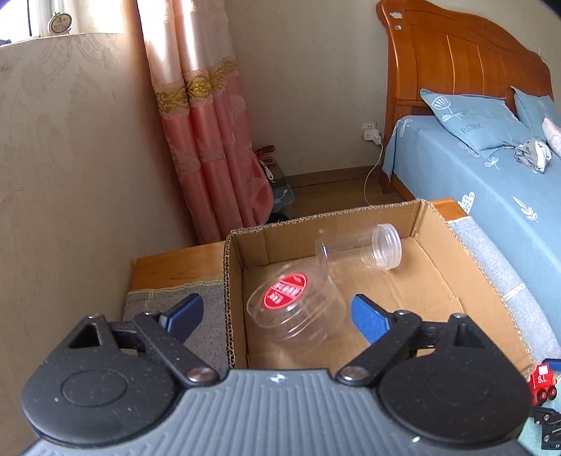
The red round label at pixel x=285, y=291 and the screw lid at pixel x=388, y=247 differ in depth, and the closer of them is the red round label.
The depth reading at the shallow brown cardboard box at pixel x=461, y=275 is 23.5 centimetres.
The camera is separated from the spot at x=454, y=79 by 91.5 centimetres.
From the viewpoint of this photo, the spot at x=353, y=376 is 5.8 centimetres away.
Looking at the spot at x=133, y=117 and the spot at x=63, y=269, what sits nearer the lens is the spot at x=63, y=269.
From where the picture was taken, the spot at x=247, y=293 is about 28.7 centimetres away.
